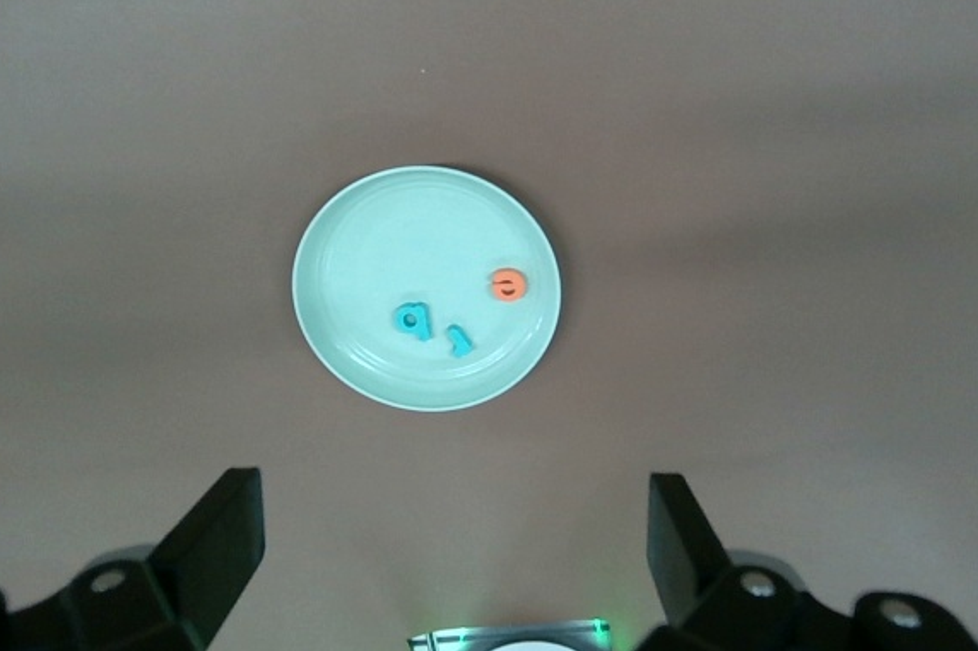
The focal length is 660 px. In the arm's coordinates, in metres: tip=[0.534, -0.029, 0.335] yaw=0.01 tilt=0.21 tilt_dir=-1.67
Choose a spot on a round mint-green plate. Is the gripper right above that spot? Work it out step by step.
Round mint-green plate: pixel (407, 245)
Spot straight below the gripper: (494, 188)
Gap right in the picture ≈ -0.065 m
Gap up in the picture ≈ -0.048 m
Picture right, in the arm's axes = (cos(yaw), sin(yaw)) = (cos(0.01), sin(0.01)) = (1.000, 0.010)
Picture up, in the arm's axes = (-sin(yaw), cos(yaw)) = (-0.010, 1.000)
Move = gap right × picture right + gap up × picture up = -0.065 × (1.000, 0.010) + (-0.048) × (-0.010, 1.000) = (-0.065, -0.049) m
Goal = tip + move = (0.534, -0.029) + (-0.065, -0.049) = (0.469, -0.078) m
Distance to move = √((-0.065)² + (-0.049)²) = 0.081 m
Lined up (within 0.02 m)? 0.081 ≥ 0.02, so no
